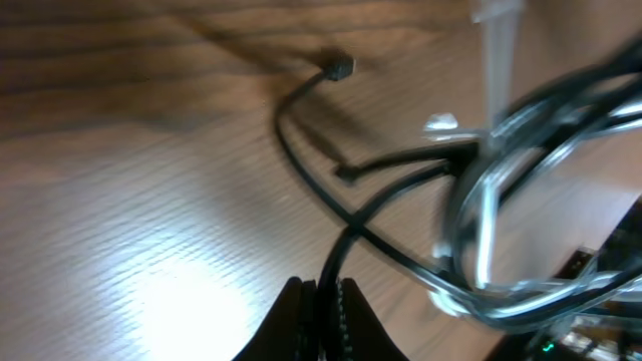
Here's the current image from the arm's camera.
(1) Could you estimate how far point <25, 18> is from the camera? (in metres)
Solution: approx. 0.111m
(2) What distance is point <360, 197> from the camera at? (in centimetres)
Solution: approx. 21.9cm
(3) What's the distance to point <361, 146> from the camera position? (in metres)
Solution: approx. 0.210m
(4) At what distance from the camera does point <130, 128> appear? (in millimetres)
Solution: approx. 135mm
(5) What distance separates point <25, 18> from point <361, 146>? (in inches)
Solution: approx. 6.5in
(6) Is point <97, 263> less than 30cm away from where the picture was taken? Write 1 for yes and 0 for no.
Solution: 1
